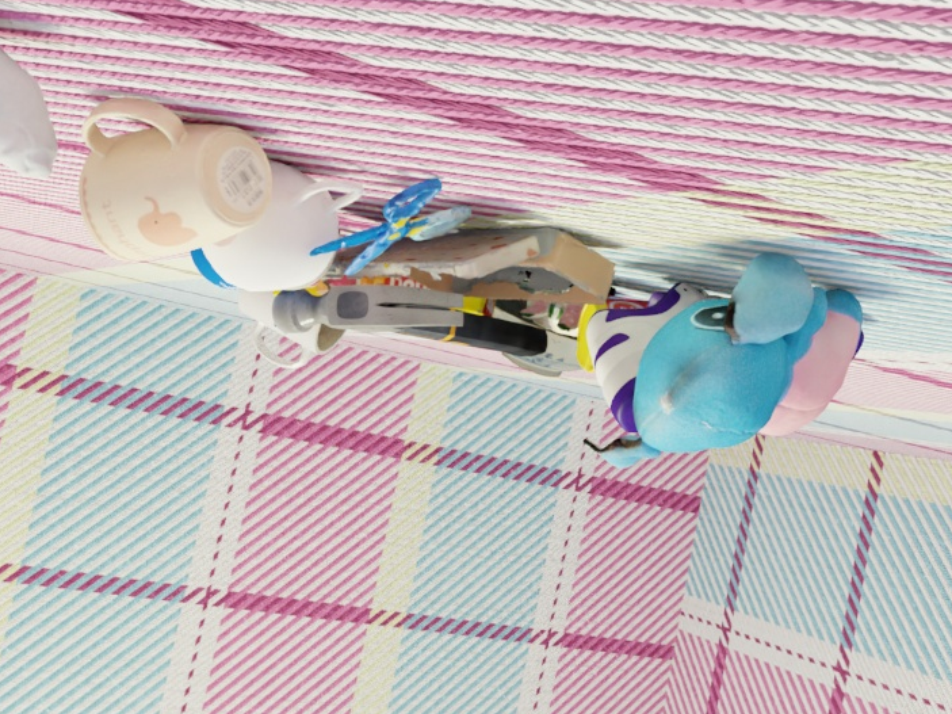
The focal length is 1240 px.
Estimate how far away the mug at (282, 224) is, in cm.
84.2
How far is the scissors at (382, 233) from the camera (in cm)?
84.7
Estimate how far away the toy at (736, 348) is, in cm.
88.7
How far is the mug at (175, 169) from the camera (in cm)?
77.3
